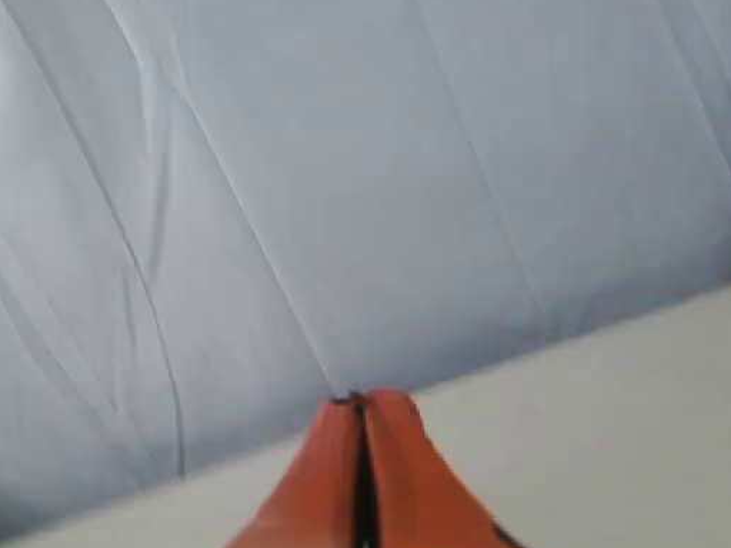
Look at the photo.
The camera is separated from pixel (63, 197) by 72.4 cm.
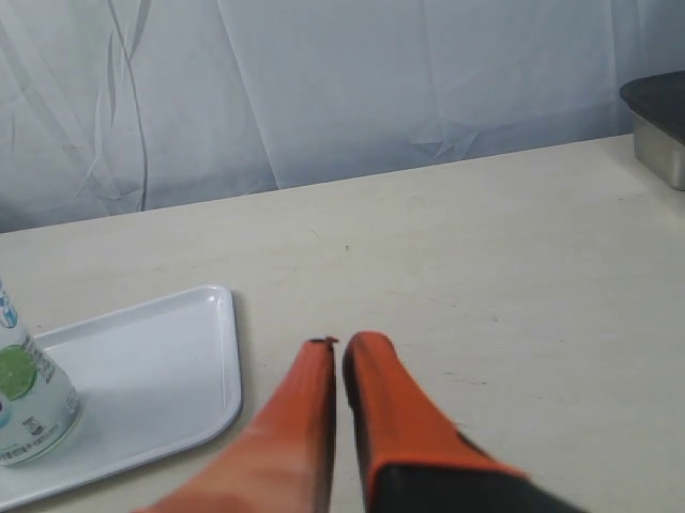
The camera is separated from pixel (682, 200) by 49.3 cm.
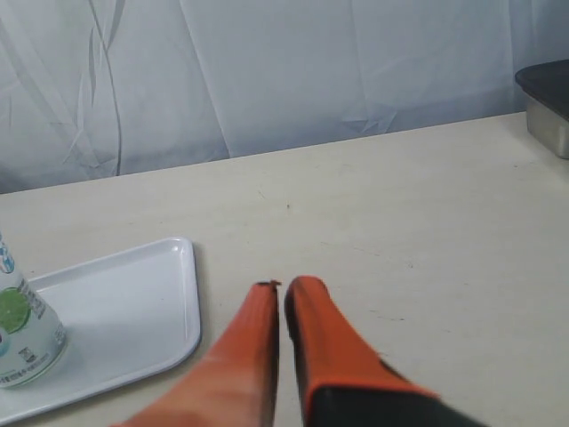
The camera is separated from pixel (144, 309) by 43.0 cm.
